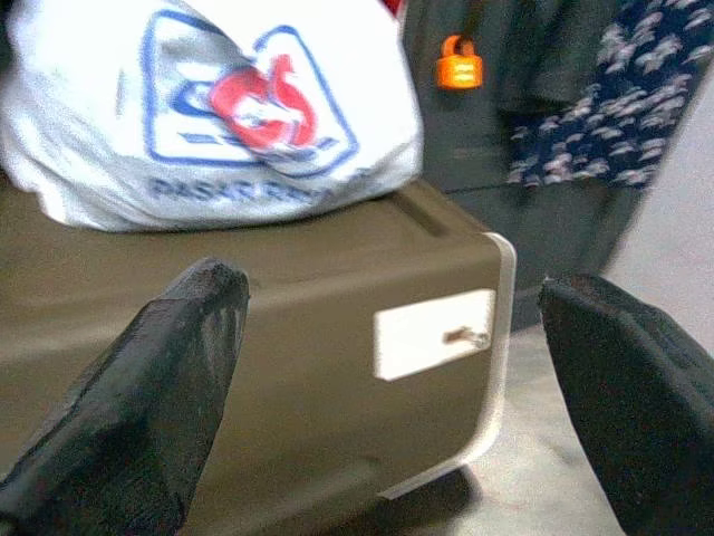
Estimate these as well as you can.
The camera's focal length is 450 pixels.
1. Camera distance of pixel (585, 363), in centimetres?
8.3 centimetres
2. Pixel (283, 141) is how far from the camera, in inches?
12.1 inches
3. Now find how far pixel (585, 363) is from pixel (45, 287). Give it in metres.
0.294 metres
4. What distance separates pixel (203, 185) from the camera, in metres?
0.316 metres
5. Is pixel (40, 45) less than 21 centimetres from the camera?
No
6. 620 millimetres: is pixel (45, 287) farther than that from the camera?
No
